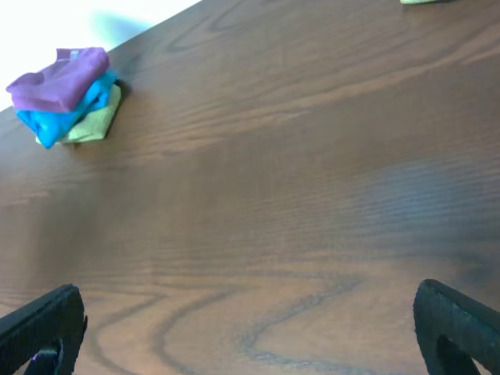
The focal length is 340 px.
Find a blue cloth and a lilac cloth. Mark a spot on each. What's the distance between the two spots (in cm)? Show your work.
Blue cloth: pixel (50, 123), depth ~ 53.9 cm
Lilac cloth: pixel (47, 91), depth ~ 54.1 cm
Gap in the image plane ~ 5.3 cm
Depth gap = 54.1 - 53.9 = 0.2 cm
Straight-line distance = sqrt(gap in the image plane**2 + depth gap**2) = sqrt(5.3**2 + 0.2**2) = 5.3 cm
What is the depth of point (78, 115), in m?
0.54
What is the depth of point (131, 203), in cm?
44.0
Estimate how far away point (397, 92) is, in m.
0.32
